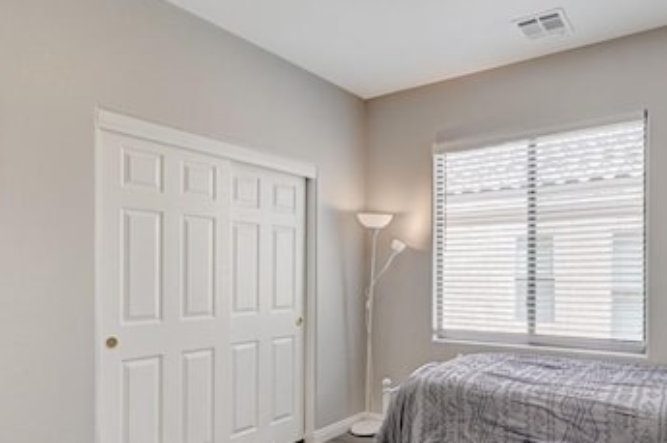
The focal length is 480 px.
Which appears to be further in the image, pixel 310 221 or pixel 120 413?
pixel 310 221

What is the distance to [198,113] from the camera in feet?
10.1

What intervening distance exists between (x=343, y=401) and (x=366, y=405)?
0.27 metres

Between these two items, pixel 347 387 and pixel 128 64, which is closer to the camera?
pixel 128 64

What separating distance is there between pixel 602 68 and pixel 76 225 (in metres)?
3.13

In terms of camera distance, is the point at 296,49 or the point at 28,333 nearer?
the point at 28,333

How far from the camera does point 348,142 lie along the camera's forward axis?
4102 millimetres

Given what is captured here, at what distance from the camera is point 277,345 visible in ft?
11.5

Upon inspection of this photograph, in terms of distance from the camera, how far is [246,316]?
3.32 metres

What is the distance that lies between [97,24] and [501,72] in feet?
8.10

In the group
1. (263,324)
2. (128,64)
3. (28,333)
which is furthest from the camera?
(263,324)

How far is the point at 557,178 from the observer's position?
124 inches

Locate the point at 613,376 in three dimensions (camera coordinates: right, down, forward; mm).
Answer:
(1563, 859, 2380)

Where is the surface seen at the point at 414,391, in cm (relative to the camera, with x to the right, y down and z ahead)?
(45, 93, 250)

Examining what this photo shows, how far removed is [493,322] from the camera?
3370mm

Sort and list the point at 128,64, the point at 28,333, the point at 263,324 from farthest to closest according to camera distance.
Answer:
the point at 263,324
the point at 128,64
the point at 28,333

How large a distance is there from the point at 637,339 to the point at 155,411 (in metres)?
2.89

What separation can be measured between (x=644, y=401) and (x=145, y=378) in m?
2.55

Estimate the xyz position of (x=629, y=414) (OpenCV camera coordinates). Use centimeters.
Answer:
(128, 84, 182)

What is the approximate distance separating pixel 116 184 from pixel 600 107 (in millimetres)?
2876

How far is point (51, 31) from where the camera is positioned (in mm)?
2572

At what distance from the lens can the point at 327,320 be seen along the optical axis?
3.78 meters

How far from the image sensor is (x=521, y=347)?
10.4 feet
